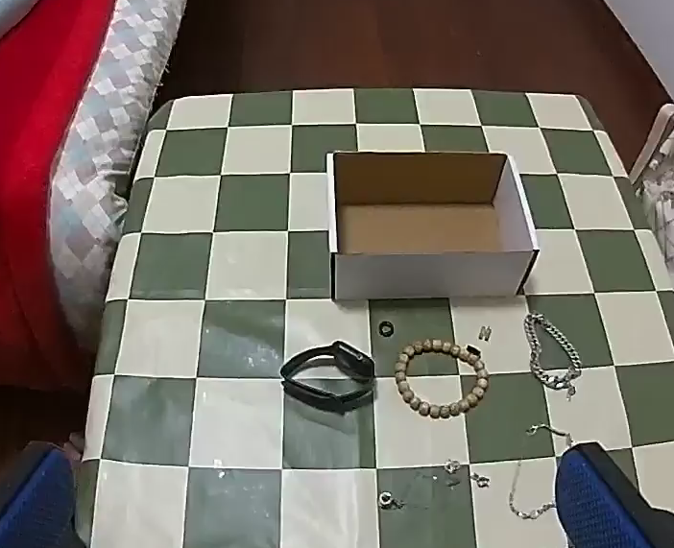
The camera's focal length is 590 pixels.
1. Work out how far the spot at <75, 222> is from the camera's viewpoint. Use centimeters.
58.0 centimeters.
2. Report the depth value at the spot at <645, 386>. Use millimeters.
480 millimeters or so.
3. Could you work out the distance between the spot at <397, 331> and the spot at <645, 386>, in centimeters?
I get 23.8 centimeters.
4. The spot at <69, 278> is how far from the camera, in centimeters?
Estimated at 59.7 centimeters.
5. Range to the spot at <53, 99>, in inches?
Roughly 24.9 inches from the viewpoint.
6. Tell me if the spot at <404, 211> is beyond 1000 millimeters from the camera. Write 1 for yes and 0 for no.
0
